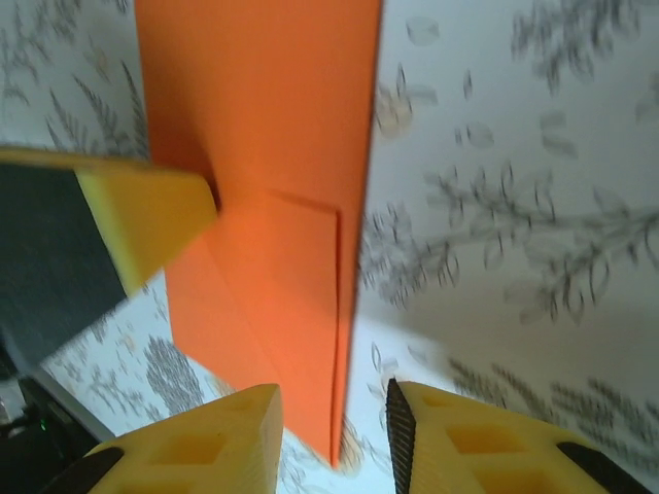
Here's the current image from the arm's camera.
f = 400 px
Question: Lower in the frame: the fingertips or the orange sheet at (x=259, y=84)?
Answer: the fingertips

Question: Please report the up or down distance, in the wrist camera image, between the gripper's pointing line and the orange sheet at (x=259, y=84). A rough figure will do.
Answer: up: 7 centimeters

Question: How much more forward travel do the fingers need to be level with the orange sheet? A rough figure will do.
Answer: approx. 5 centimeters

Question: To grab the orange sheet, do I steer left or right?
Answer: left

